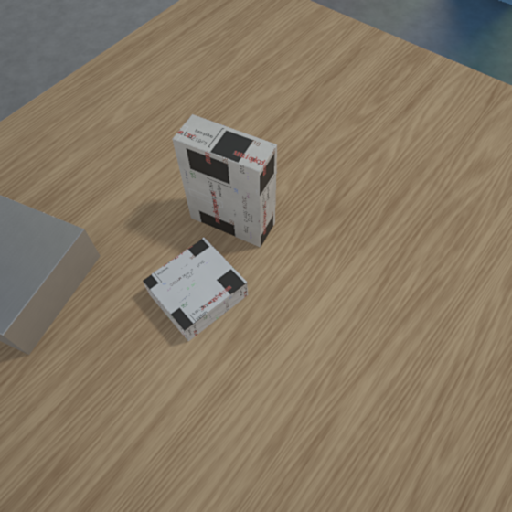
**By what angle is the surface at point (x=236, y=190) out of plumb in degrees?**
0

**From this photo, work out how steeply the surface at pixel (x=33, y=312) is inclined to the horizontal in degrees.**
90

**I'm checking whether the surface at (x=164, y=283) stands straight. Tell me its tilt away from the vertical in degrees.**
90

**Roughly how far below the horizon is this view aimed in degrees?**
59

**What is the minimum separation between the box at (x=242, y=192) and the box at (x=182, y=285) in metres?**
0.037

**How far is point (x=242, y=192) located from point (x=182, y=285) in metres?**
0.129

